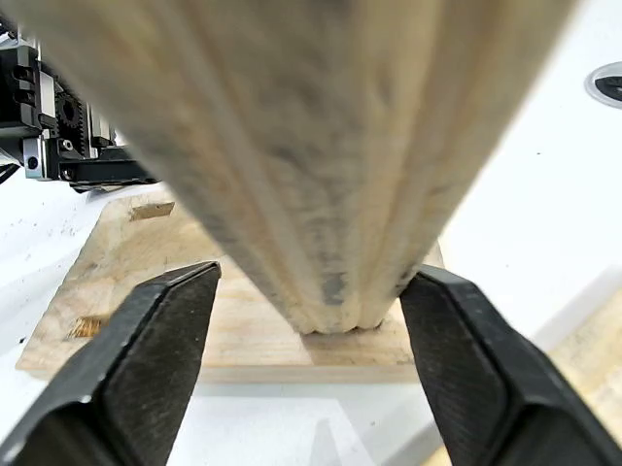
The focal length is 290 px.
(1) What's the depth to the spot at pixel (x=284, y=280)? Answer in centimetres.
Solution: 7.5 cm
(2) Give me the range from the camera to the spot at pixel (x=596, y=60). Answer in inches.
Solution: 8.7 in
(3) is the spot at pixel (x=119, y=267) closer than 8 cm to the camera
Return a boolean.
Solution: false
